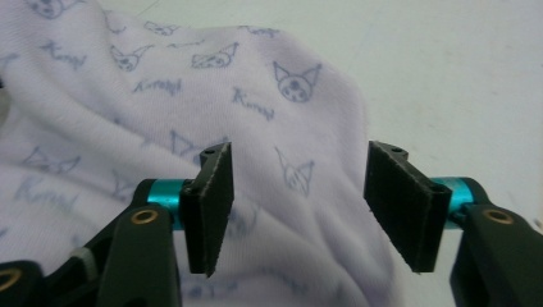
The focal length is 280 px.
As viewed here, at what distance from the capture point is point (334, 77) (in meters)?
0.169

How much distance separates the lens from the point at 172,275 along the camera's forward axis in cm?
5.0

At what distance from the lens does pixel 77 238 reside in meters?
0.119

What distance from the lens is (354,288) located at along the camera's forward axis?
101 millimetres

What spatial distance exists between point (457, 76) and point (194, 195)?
0.203 metres

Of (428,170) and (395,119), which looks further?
(395,119)

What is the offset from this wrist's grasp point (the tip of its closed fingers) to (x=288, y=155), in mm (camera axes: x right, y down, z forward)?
(1, -5, 37)

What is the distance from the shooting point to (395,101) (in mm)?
183

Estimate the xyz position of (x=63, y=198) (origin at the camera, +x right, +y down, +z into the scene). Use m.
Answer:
(-0.102, 0.023, 0.136)

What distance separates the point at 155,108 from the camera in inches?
6.36

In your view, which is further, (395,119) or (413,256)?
(395,119)

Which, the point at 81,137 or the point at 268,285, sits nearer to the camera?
the point at 268,285

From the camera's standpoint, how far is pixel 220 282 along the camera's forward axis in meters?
0.114

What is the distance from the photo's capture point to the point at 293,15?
9.57 inches

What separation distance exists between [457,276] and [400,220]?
18 mm

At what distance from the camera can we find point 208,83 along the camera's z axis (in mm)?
164

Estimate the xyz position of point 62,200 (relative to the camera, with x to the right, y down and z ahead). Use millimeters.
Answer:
(-102, 23, 135)

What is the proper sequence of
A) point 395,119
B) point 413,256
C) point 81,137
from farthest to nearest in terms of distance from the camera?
point 395,119
point 81,137
point 413,256

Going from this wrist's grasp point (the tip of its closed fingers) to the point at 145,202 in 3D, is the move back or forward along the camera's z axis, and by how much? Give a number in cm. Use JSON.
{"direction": "back", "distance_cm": 3.8}

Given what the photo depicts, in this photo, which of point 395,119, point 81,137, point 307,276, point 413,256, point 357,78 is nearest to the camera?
point 413,256

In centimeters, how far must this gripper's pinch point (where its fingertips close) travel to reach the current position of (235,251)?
4.2

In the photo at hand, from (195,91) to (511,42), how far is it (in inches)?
9.16

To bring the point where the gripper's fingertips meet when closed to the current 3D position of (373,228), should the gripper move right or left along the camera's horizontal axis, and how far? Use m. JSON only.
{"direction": "right", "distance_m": 0.035}

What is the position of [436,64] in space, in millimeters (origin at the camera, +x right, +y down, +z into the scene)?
(119, -64, 199)

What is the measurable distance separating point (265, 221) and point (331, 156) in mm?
55

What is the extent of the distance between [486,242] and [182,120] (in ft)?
0.473
